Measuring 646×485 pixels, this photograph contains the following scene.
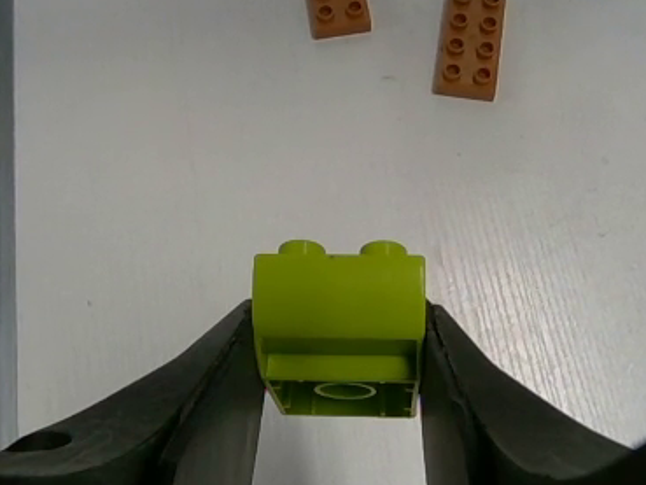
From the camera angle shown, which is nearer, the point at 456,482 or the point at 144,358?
the point at 456,482

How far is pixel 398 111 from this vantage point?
1.196 feet

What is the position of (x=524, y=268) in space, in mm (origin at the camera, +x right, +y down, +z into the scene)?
(99, 13, 332)

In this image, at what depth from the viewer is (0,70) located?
396 millimetres

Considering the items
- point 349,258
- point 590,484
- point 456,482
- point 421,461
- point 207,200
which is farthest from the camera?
point 207,200

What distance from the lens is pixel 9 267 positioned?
357mm

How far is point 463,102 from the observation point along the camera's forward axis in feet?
1.190

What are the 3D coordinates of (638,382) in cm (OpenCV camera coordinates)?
(14.7, 6.6, 31.0)

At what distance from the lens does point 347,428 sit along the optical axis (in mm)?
316

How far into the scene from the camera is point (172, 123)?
1.225ft

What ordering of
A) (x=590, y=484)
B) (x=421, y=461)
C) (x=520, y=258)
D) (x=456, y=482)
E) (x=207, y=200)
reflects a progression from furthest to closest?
(x=207, y=200) > (x=520, y=258) > (x=421, y=461) > (x=456, y=482) > (x=590, y=484)

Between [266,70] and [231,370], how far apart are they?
0.292 m

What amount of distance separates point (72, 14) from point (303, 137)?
15.7cm

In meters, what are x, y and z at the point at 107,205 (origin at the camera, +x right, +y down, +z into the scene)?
(-0.110, -0.019, 0.361)

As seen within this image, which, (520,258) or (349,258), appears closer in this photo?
(349,258)

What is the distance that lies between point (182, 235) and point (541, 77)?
0.208 metres

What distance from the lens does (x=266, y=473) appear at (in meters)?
0.312

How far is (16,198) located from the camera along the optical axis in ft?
1.205

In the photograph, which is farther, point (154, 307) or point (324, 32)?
point (324, 32)

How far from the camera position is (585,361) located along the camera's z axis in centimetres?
31.5

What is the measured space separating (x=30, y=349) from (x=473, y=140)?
9.61 inches

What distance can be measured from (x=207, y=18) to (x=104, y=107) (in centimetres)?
7.7
